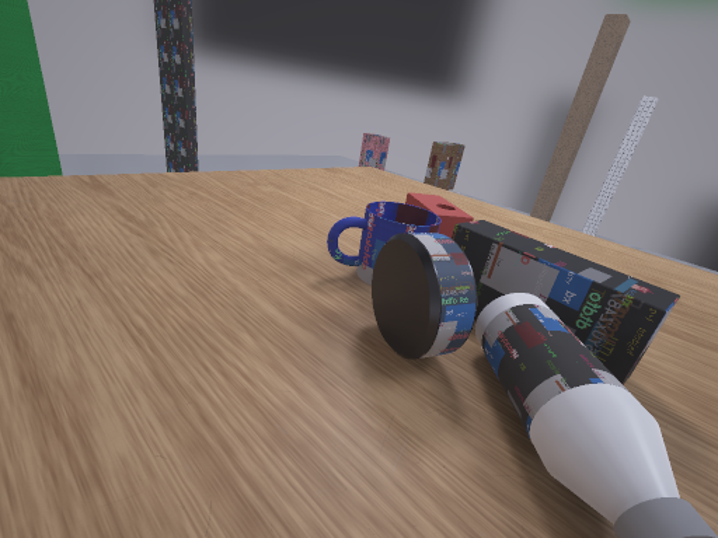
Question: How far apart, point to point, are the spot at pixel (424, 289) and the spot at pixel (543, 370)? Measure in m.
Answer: about 0.075 metres

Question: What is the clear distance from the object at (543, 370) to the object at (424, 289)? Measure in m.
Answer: about 0.018 metres

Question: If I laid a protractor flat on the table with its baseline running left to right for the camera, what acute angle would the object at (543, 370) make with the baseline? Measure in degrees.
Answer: about 88 deg

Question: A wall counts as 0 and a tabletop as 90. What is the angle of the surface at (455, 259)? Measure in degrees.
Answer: about 60 deg

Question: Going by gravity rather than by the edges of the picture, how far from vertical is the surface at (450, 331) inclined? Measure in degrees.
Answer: about 1 deg

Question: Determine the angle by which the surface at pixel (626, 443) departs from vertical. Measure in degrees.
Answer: about 58 deg

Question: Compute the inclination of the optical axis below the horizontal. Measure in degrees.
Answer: about 25 deg

